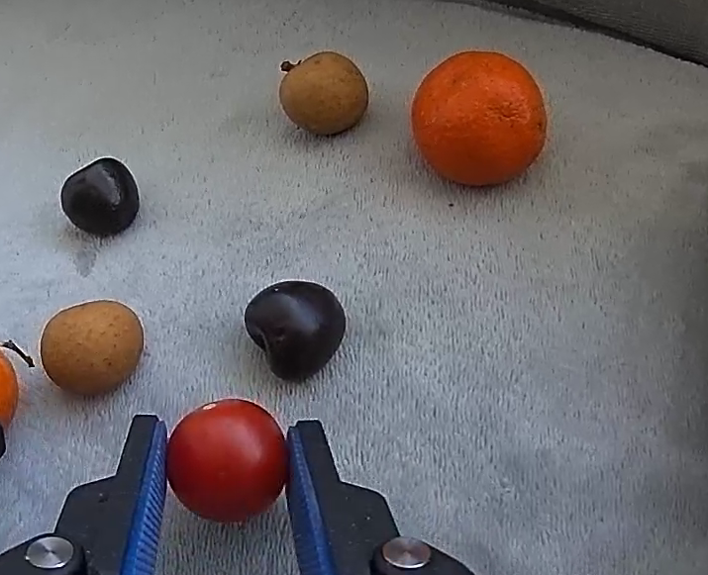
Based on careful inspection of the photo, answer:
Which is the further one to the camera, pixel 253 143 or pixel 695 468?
pixel 253 143

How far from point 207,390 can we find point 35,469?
5.1cm

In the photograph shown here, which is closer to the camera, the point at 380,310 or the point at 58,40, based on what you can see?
the point at 380,310

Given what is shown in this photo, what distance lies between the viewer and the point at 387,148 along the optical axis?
0.191 m

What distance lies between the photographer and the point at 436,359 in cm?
15.0

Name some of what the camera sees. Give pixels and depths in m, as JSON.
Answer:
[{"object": "red tomato", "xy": [226, 462], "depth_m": 0.108}]

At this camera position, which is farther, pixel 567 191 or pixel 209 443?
pixel 567 191

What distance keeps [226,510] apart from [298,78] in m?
0.131

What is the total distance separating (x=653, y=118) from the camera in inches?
7.47

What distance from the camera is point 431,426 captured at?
14.0 centimetres

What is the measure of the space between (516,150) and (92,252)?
0.430 ft

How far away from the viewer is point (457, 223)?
172 millimetres

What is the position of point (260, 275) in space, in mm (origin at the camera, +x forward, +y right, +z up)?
(168, -26, 3)

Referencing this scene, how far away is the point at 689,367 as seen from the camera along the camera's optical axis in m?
0.141

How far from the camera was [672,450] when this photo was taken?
0.130 meters

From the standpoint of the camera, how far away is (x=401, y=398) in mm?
145

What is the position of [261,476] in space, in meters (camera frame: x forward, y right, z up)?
(0.110, -0.016, -0.036)

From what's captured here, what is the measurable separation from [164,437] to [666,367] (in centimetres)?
12.2
